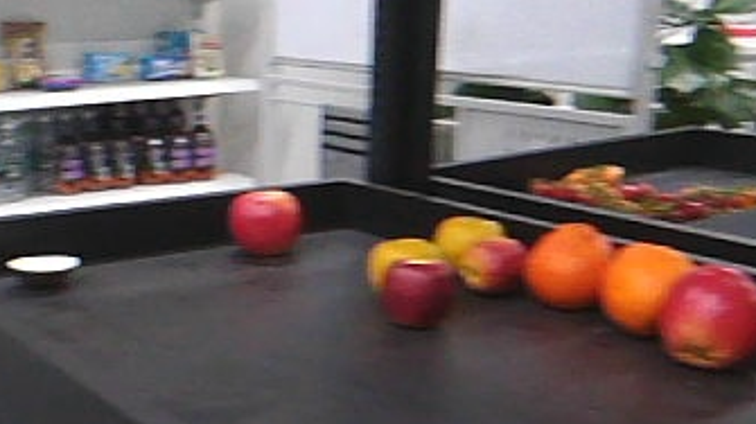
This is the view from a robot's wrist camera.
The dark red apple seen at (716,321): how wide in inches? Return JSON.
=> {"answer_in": 3.9}
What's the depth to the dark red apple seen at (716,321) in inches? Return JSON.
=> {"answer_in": 40.2}
